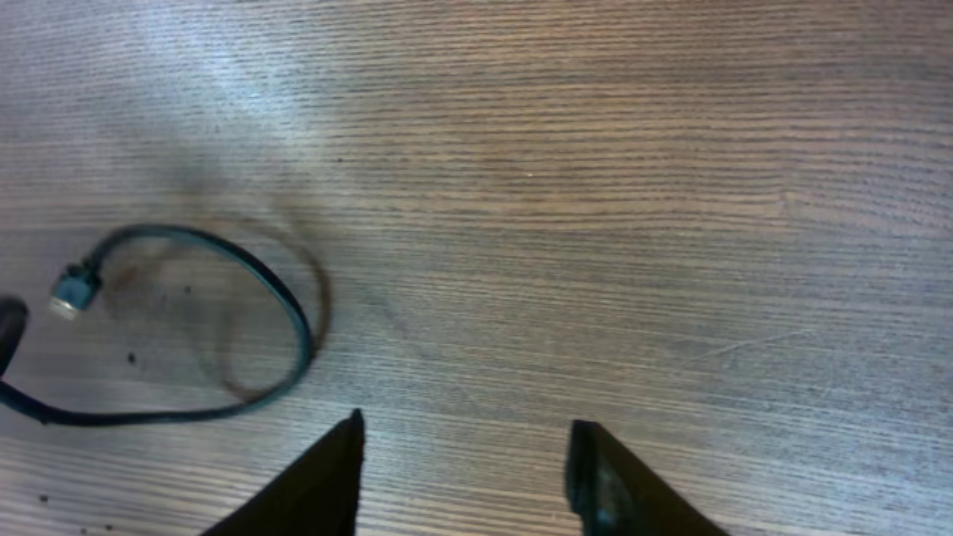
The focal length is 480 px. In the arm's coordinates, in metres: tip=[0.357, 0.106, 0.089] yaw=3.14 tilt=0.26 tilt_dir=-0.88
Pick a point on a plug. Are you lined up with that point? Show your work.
Plug: pixel (78, 285)
Going straight down, the gripper lands at: (515, 298)
Gap right in the image ≈ -0.213 m
Gap up in the image ≈ -0.006 m (measured in the arm's xy plane; from this camera angle, the point appears above the landing spot)
Image right, in the arm's axes = (cos(yaw), sin(yaw)) = (cos(3.14), sin(3.14)) = (-1.000, 0.002)
Image up, in the arm's axes = (-sin(yaw), cos(yaw)) = (-0.002, -1.000)
Move = gap right × image right + gap up × image up = -0.213 × (-1.000, 0.002) + (-0.006) × (-0.002, -1.000) = (0.213, 0.006) m
Target = tip + move = (0.357, 0.106) + (0.213, 0.006) = (0.570, 0.112) m
Length of the move = √(0.213² + 0.006²) = 0.213 m
Lined up (within 0.02 m)? 0.213 ≥ 0.02, so no
